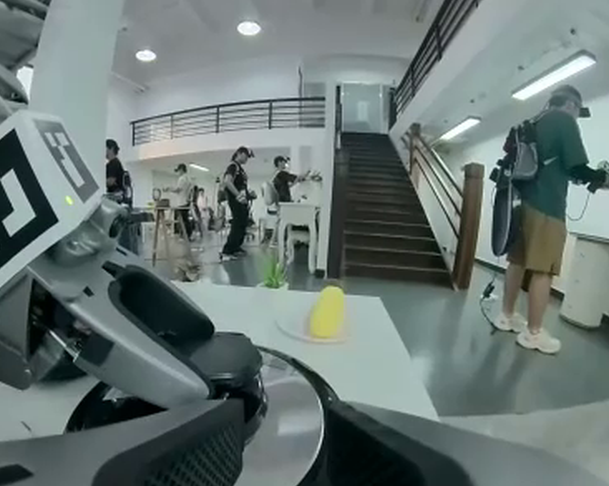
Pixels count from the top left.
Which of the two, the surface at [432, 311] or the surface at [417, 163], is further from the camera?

The surface at [417, 163].

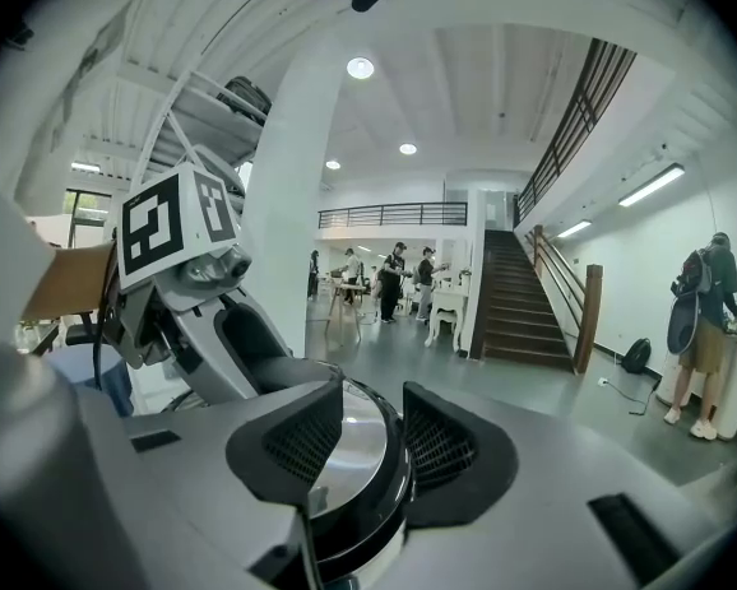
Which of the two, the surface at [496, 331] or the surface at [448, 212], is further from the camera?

The surface at [448, 212].

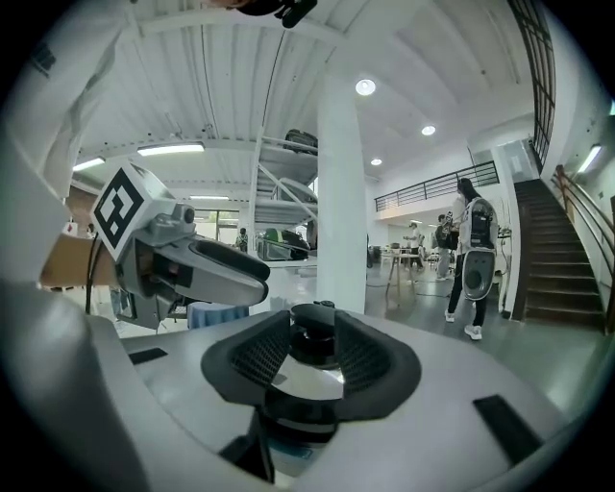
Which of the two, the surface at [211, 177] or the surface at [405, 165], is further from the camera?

The surface at [405, 165].

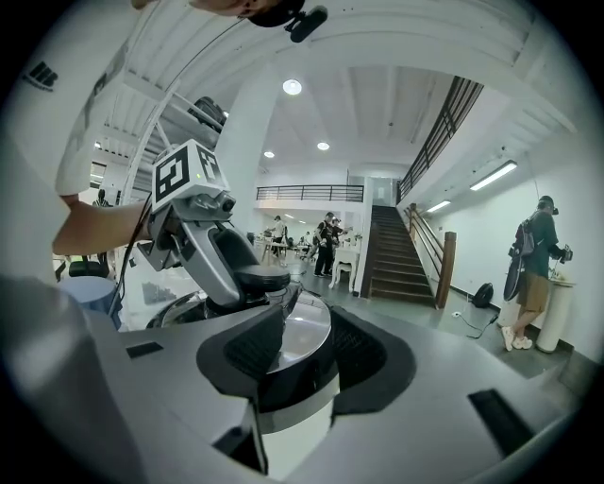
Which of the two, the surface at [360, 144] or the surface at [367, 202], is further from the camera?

The surface at [360, 144].

